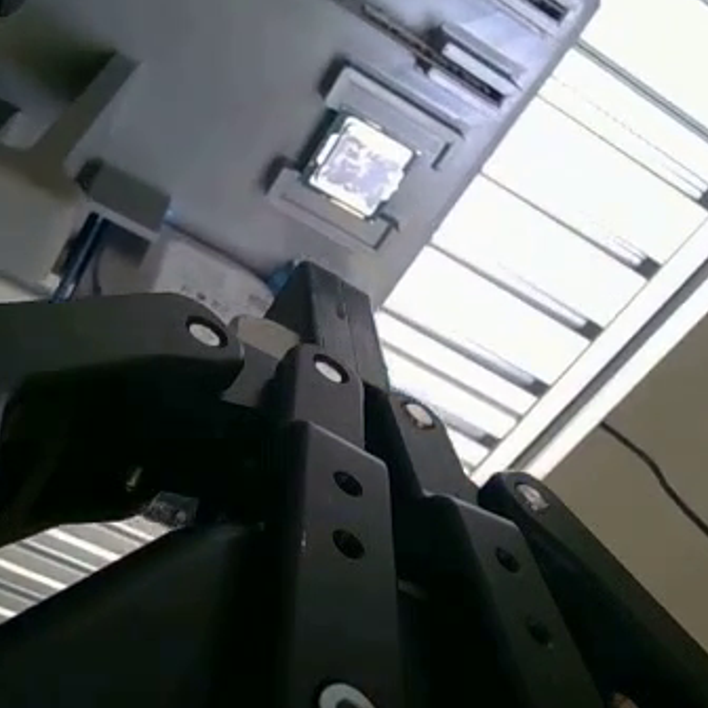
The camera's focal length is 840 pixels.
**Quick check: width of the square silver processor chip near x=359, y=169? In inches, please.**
~1.4 inches

